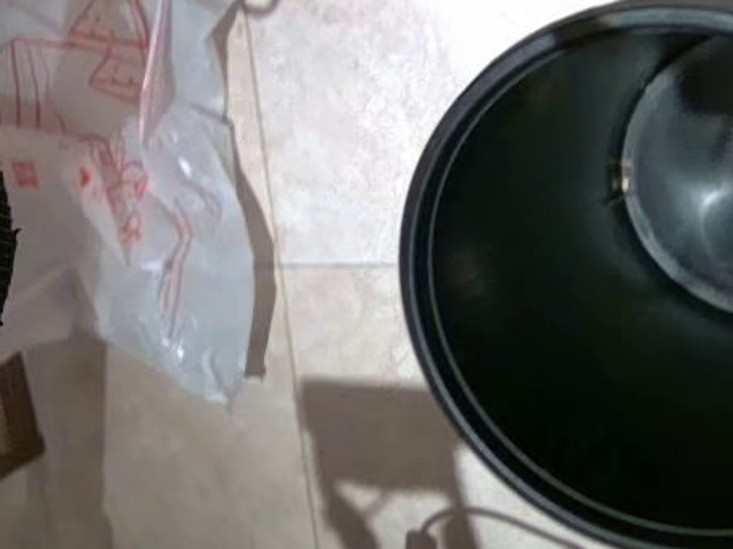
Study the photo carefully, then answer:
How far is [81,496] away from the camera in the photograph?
3.349ft

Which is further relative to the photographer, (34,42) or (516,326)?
(34,42)

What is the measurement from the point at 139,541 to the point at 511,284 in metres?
0.559

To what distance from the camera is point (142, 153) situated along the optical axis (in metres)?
0.872

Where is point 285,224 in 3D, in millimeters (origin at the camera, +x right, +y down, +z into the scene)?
(-69, -42, 846)

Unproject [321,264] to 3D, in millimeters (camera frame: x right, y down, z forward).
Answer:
(-40, -9, 843)

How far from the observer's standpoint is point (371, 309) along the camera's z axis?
32.82 inches

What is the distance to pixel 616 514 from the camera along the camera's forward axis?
1.662ft

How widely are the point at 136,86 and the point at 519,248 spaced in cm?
41.0

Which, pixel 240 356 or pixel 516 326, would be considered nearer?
pixel 516 326

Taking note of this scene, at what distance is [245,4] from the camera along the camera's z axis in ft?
2.665

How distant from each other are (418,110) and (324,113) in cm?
7.8

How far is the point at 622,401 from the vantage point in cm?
59.9

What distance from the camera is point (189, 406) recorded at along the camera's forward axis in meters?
0.936

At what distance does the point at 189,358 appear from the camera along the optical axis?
31.37 inches

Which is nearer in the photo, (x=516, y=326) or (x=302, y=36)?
(x=516, y=326)

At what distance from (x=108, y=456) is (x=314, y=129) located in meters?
0.395

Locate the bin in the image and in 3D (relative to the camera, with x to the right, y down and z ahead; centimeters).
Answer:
(585, 326), at (13.1, 3.1, 64.4)
